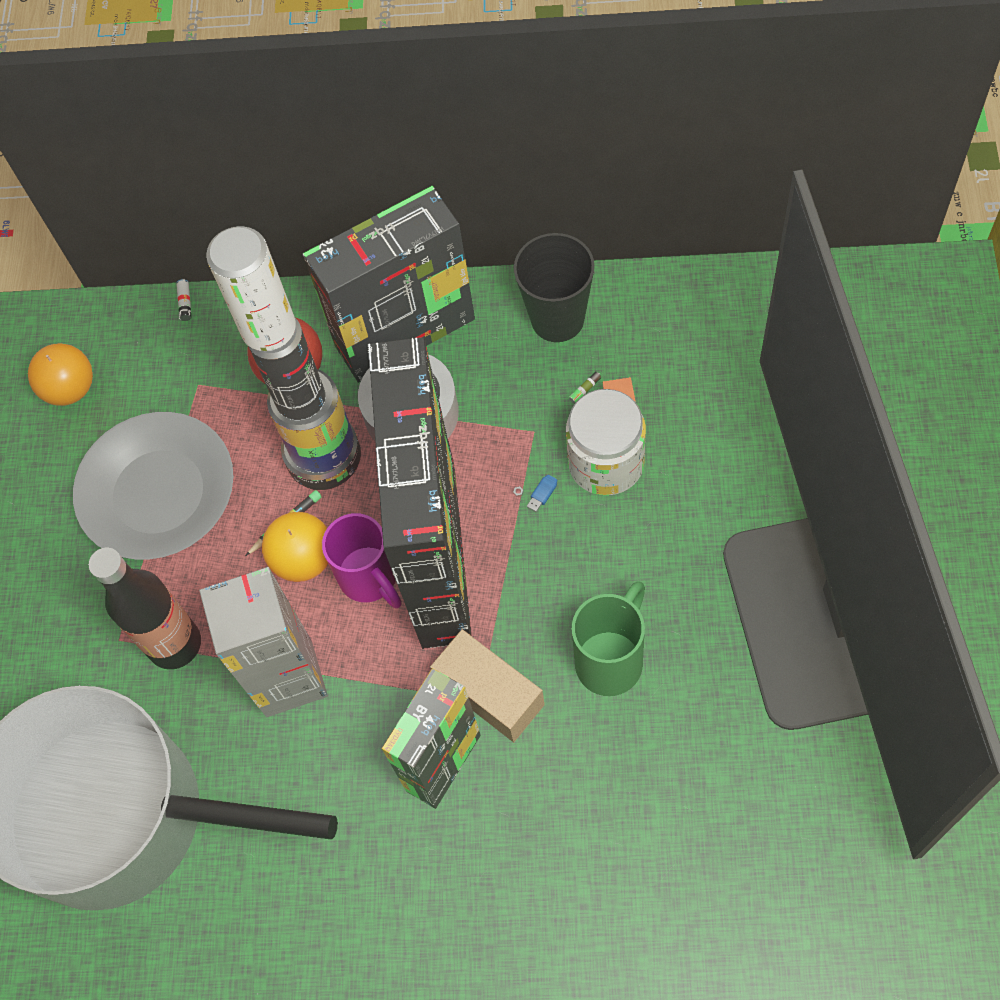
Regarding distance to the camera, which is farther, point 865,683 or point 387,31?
point 387,31

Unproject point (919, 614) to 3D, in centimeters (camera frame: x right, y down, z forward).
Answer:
(33.1, 9.0, 115.0)

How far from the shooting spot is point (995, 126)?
2.66 meters

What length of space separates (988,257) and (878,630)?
0.60 metres

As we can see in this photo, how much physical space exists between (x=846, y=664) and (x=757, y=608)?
10.6cm

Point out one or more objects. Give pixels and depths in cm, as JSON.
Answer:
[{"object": "box", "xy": [418, 491], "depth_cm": 130.1}, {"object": "plug", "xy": [542, 492], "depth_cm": 159.3}]

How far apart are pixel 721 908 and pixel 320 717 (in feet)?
1.47

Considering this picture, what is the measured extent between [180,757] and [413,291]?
548 millimetres

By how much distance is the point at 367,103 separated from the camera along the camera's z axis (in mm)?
1754

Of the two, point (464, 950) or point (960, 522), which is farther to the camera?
point (960, 522)

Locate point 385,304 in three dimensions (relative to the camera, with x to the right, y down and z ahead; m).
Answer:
(-0.124, -0.211, 1.574)

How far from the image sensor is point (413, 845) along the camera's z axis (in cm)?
145.4

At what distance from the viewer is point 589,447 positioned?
1507 millimetres

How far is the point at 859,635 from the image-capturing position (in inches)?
53.60

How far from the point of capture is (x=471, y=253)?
2.05 meters

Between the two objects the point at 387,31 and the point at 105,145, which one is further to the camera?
the point at 105,145

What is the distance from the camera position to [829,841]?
1426 mm

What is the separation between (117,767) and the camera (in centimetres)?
150.5
